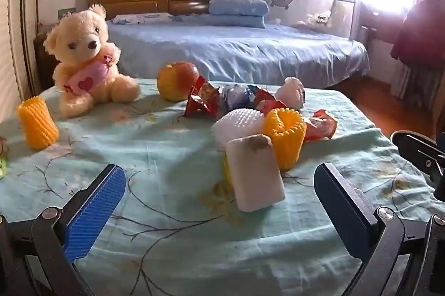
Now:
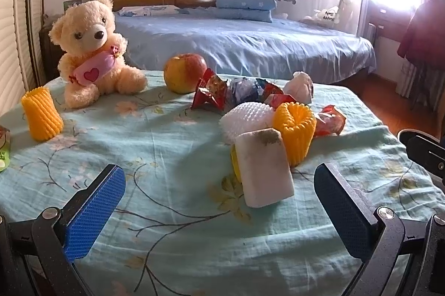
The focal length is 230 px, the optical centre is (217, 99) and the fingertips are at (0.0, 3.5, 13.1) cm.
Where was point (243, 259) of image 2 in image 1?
[235, 261]
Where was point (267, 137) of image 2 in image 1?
[257, 143]
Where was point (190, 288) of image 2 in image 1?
[184, 290]
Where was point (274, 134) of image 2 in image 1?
[264, 140]
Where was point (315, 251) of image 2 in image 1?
[307, 253]
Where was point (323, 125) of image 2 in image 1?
[314, 130]
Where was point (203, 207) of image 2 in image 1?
[195, 212]
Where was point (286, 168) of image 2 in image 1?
[277, 173]
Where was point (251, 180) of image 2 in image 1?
[241, 185]
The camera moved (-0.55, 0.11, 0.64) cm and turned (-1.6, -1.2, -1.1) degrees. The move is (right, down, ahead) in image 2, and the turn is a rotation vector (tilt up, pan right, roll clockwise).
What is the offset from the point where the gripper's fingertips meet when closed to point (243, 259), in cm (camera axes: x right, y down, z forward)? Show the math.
Match in image 1: (235, 261)
Lens distortion: too large to triangulate
Estimated depth ≈ 16.6 cm
Right of the camera ≈ 2.3 cm
Down from the camera ≈ 14.1 cm
Offset = (right, down, depth) - fingertips = (2.3, 14.1, 16.6) - (0.0, 3.5, 13.1) = (2.3, 10.6, 3.5) cm
Between the fingers? no
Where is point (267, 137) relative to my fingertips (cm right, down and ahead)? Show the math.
Match in image 1: (257, 143)
Lens distortion: small
Without the rotation = (257, 143) rotated by (1.6, 1.2, 1.1) degrees = (261, 137)
Shift in x = 261 - 267 = -6 px, too small to triangulate
Estimated depth ≈ 23.4 cm
Right of the camera ≈ 5.2 cm
Down from the camera ≈ 4.0 cm
Offset = (right, down, depth) - fingertips = (5.2, 4.0, 23.4) - (0.0, 3.5, 13.1) = (5.2, 0.5, 10.3) cm
Between the fingers? no
